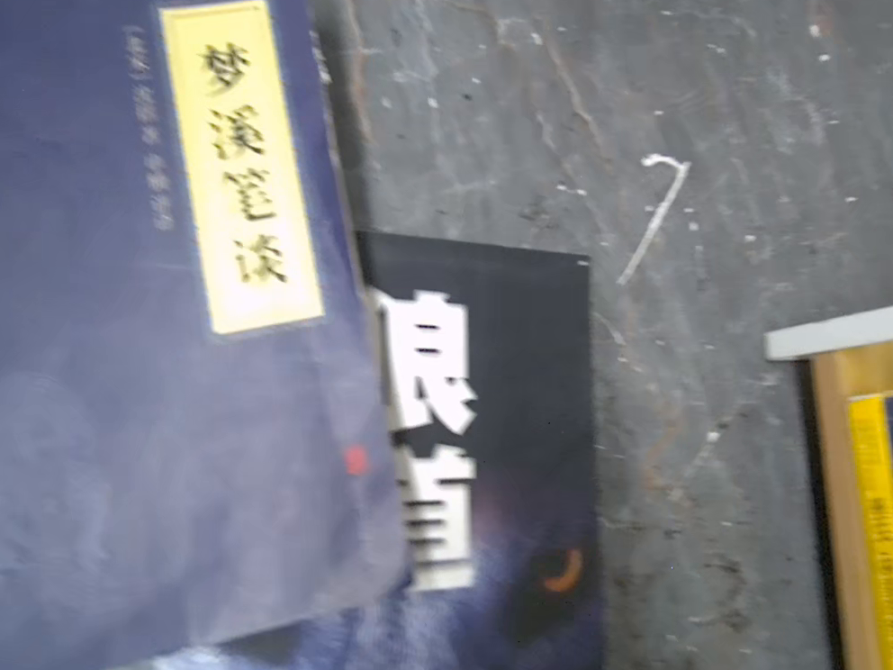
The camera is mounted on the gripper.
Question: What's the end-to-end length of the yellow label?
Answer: About 9.0 cm

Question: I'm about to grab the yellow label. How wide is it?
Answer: About 3.1 cm

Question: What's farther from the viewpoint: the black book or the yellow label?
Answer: The black book

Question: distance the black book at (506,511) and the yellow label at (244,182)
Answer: About 12.7 cm

